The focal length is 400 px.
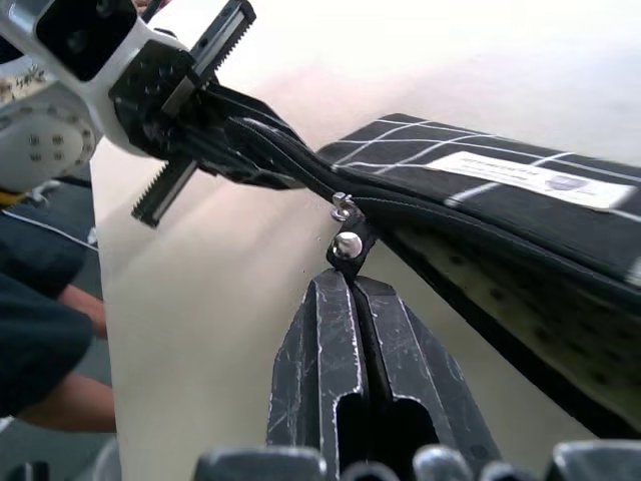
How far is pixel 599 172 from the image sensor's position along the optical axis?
11.7cm

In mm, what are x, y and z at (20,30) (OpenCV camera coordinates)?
(-109, -78, 145)

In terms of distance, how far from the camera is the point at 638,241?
84 mm

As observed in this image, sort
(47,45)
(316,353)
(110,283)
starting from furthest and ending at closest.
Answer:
(110,283) > (47,45) > (316,353)

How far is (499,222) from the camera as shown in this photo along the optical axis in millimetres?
93

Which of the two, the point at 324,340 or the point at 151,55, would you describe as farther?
the point at 151,55

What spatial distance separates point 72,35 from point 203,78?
0.053 meters

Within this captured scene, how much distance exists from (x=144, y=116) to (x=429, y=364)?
0.546 ft

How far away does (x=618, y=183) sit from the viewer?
109mm

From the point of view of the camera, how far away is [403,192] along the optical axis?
0.109 m

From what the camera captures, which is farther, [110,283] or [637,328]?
[110,283]

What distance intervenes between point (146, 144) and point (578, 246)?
0.584 feet

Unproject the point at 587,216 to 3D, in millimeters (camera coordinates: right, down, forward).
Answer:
(66, -6, 95)

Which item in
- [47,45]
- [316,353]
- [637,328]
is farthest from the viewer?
[47,45]

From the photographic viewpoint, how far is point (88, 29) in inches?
6.09

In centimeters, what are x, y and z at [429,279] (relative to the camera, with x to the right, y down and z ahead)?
(3.0, 1.0, 10.6)

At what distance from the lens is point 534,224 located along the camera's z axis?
9.1 centimetres

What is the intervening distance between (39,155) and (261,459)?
21.8 centimetres

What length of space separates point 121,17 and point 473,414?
0.185m

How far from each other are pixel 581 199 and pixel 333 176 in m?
0.067

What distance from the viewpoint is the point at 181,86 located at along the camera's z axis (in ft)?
0.586

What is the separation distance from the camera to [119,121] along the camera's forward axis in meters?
0.179

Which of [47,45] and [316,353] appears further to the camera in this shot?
[47,45]
